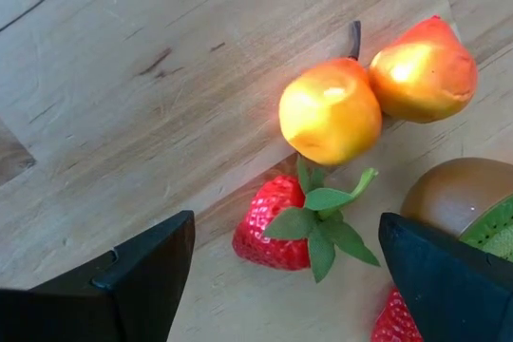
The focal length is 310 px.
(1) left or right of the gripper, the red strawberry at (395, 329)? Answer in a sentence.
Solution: Compared with the jaws, the red strawberry at (395, 329) is off to the right.
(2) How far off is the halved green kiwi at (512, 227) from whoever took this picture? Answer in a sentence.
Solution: The distance from the camera to the halved green kiwi at (512, 227) is 0.098 m.
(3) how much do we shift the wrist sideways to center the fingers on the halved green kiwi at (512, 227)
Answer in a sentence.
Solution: Laterally, the halved green kiwi at (512, 227) lies away from the gripper tips by 0.073 m to the right.
